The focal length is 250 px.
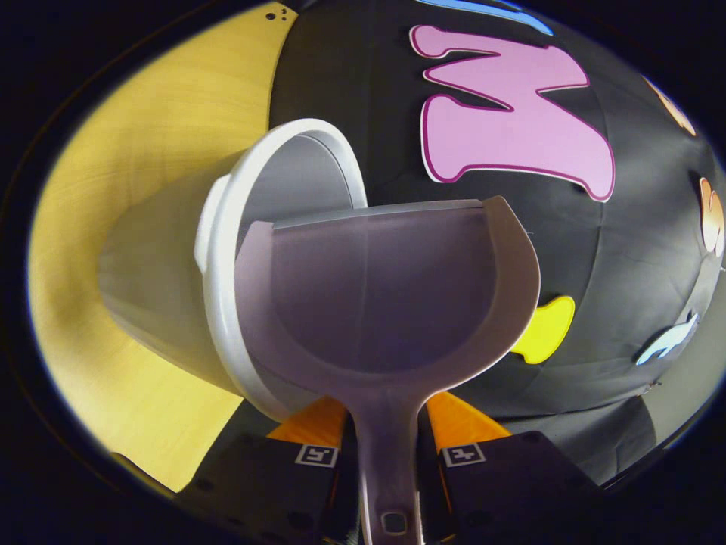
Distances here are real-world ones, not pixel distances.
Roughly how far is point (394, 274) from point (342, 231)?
0.051m

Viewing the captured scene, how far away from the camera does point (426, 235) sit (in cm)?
15.9

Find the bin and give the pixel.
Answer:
[219,250]

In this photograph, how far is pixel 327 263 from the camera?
0.167 metres

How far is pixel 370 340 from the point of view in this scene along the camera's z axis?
14.5cm

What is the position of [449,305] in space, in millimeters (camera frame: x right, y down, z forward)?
(54, 23, 143)

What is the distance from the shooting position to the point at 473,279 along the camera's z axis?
144mm

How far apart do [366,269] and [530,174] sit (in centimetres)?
32.8

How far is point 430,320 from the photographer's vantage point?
14.3 centimetres

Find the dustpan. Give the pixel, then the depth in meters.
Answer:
(386, 295), 0.154 meters

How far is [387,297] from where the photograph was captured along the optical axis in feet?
0.504

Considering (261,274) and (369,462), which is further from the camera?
(261,274)

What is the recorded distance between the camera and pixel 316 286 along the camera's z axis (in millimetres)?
163

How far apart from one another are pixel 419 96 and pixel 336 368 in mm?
432

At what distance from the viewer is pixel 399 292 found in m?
0.153

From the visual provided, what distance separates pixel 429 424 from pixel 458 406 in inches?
0.86

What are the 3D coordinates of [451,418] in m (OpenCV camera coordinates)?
(0.038, 0.075, 0.084)

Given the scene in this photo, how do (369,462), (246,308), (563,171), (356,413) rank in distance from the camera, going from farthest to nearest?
(563,171) > (246,308) > (356,413) > (369,462)

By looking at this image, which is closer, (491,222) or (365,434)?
(365,434)
